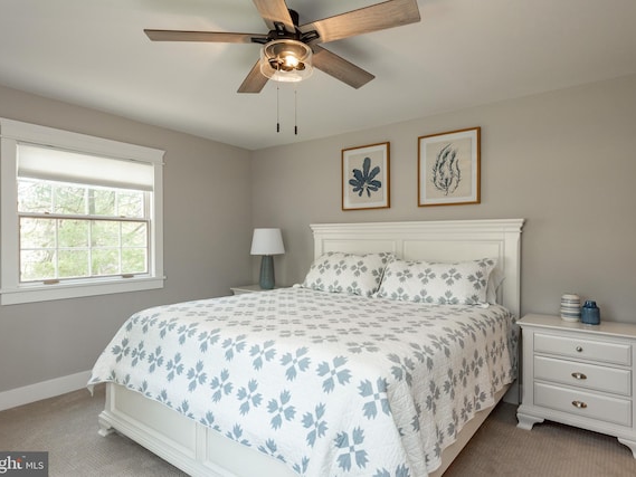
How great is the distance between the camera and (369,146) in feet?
12.2

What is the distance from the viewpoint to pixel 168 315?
221cm

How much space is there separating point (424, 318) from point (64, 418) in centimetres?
255

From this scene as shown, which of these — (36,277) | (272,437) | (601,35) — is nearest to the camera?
(272,437)

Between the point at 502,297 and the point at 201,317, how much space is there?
2.24 m

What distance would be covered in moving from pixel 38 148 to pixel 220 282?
211cm

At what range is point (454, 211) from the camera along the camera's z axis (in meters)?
3.23

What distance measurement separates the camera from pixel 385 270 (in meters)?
3.23

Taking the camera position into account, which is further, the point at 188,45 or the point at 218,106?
the point at 218,106

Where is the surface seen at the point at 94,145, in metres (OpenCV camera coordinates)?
(-1.91, -0.79, 3.26)

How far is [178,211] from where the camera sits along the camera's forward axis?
391cm

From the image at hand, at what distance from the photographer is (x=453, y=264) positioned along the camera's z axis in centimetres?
286

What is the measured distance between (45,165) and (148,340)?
1.86m

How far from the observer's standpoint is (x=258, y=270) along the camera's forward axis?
4719mm

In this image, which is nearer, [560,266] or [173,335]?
[173,335]

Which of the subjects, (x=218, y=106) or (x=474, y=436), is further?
(x=218, y=106)

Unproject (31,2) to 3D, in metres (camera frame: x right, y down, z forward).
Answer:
(-1.34, -1.11, 1.80)

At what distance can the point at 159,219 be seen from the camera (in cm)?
373

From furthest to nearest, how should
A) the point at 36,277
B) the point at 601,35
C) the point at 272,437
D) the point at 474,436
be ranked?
the point at 36,277 > the point at 474,436 > the point at 601,35 > the point at 272,437

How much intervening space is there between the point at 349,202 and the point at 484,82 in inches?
66.7

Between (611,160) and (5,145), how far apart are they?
4.32 m

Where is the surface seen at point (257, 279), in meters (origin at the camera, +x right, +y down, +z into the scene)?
(-0.76, 0.52, 4.74)

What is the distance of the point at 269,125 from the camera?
3689mm
